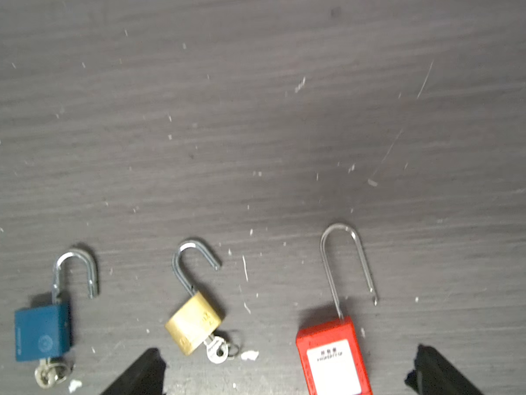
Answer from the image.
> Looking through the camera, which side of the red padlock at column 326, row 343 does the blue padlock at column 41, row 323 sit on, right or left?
left
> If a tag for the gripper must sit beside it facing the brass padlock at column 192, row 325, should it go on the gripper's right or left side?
left
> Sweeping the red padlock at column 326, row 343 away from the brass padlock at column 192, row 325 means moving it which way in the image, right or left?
right
